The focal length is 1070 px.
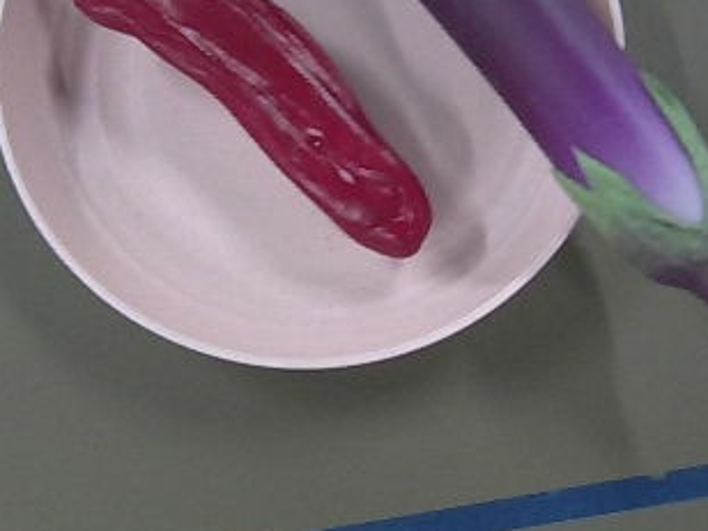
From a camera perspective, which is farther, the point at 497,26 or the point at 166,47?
the point at 166,47

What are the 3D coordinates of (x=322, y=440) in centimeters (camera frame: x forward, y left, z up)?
(34.9, 1.0, -5.7)

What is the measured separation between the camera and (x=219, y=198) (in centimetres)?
35.4

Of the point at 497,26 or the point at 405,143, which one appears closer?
the point at 497,26

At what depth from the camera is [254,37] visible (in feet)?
1.061

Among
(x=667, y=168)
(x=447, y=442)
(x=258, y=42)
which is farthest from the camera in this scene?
(x=447, y=442)

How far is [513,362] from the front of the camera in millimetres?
348

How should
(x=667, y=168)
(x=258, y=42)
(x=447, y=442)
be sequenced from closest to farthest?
(x=667, y=168) → (x=258, y=42) → (x=447, y=442)

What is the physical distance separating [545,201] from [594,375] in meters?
0.060

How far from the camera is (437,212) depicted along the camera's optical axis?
0.349 m

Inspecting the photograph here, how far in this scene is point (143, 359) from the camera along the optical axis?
35.5cm

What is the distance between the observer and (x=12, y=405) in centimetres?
35.5

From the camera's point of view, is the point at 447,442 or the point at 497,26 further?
the point at 447,442

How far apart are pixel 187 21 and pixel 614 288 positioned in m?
0.161

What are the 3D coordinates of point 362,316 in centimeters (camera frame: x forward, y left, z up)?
(33.9, -0.3, -1.6)

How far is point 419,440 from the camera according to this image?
34.7 centimetres

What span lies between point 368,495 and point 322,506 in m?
0.015

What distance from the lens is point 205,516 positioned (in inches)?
13.71

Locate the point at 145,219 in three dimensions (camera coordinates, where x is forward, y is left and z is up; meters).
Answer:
(0.352, 0.069, 0.015)

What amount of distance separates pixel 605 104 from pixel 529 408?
0.106 m

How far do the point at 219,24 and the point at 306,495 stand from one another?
15.2 centimetres

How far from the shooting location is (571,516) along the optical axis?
1.121 ft

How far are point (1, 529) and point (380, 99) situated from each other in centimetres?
18.7
